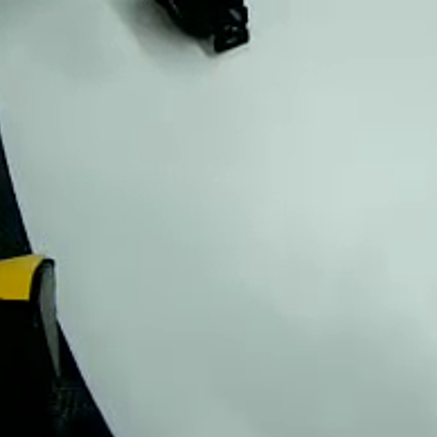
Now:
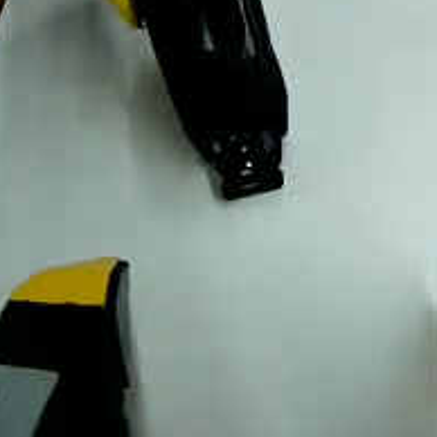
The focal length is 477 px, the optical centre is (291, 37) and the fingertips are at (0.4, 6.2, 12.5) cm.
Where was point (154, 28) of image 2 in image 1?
out of view
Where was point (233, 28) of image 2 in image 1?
out of view
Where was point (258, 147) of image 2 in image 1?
[232, 20]
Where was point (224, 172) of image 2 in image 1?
[213, 40]
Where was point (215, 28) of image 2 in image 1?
out of view
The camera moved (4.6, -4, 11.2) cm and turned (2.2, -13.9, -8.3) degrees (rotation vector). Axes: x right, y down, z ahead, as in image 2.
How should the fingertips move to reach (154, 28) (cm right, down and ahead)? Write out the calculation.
In image 1: out of view, so can't triangulate
Estimated depth ≈ 17.7 cm
Right of the camera = (x − centre x) × depth ÷ focal length = (154 − 291) × 17.7 ÷ 477 = -5.1 cm
Down from the camera = (y − centre y) × depth ÷ focal length = (28 − 37) × 17.7 ÷ 477 = -0.3 cm
From the fingertips = (right, down, depth) − fingertips = (-5.1, -0.3, 17.7) − (0.4, 6.2, 12.5) = (-5.5, -6.5, 5.2) cm
Between the fingers? no
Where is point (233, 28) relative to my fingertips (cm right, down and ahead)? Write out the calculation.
In image 1: out of view, so can't triangulate
Estimated depth ≈ 17.0 cm
Right of the camera = (x − centre x) × depth ÷ focal length = (233 − 291) × 17.0 ÷ 477 = -2.1 cm
Down from the camera = (y − centre y) × depth ÷ focal length = (28 − 37) × 17.0 ÷ 477 = -0.3 cm
From the fingertips = (right, down, depth) − fingertips = (-2.1, -0.3, 17.0) − (0.4, 6.2, 12.5) = (-2.5, -6.5, 4.5) cm
Between the fingers? no
